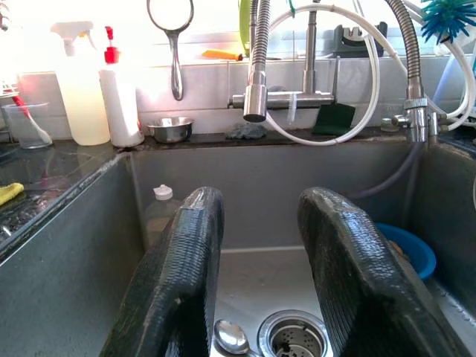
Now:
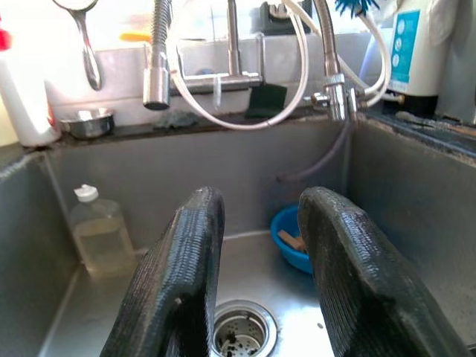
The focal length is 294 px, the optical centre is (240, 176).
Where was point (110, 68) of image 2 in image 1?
[192, 82]
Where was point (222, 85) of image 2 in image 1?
[297, 102]
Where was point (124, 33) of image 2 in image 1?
[208, 50]
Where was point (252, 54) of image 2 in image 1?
[324, 74]
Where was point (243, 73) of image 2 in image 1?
[316, 92]
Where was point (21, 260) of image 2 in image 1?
[109, 246]
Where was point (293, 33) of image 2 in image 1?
[366, 56]
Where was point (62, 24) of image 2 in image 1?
[156, 41]
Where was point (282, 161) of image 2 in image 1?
[346, 178]
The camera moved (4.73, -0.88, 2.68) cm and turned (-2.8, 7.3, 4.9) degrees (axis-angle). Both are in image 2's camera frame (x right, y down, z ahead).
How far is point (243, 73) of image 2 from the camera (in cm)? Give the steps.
In image 1: (316, 92)
Lens distortion: small
Without the rotation = (316, 92) rotated by (2.8, -7.3, -4.9) degrees = (270, 74)
Disparity in x = 270 − 243 = 27 px
Pixels from centre = 270 − 240 = 30 px
Depth = (focal length × move right − pixels from centre × move ahead) ÷ disparity = (294 × 4.73 − 30 × 2.68) ÷ 27 = (1390.62 − 80.4) ÷ 27 = 1310.22 ÷ 27 = 48.5 cm
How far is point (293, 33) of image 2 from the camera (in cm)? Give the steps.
In image 1: (366, 56)
Lens distortion: small
Without the rotation = (366, 56) rotated by (2.8, -7.3, -4.9) degrees = (315, 36)
Disparity in x = 315 − 293 = 22 px
Pixels from centre = 315 − 240 = 75 px
Depth = (focal length × move right − pixels from centre × move ahead) ÷ disparity = (294 × 4.73 − 75 × 2.68) ÷ 22 = (1390.62 − 201) ÷ 22 = 1189.62 ÷ 22 = 54.1 cm
